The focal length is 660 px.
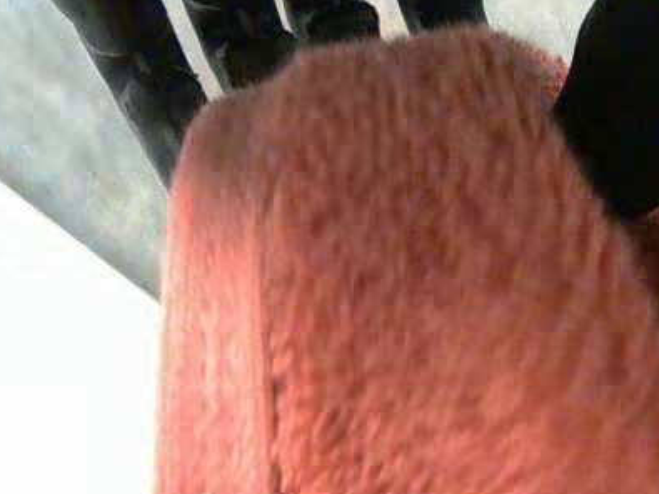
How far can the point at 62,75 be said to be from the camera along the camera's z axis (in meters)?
0.528

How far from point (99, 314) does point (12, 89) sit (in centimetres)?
18.7

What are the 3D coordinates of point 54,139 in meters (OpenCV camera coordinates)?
(-0.212, -0.083, 0.537)

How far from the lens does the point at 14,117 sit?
0.533 metres

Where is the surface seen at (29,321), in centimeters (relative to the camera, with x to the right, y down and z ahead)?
(-20.4, 5.1, 47.3)

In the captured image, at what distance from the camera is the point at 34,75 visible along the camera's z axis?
528 mm

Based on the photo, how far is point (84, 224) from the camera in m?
0.549

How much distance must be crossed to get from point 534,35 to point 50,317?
427 millimetres

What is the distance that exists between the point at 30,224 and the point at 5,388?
0.474 ft

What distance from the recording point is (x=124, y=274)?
557 millimetres

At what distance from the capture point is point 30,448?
0.426 meters

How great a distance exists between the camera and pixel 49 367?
456mm

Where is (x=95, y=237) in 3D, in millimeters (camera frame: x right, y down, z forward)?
(-186, -7, 551)

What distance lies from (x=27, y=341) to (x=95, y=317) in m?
0.049

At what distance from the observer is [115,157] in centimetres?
54.0

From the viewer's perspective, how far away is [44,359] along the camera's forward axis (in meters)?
0.459
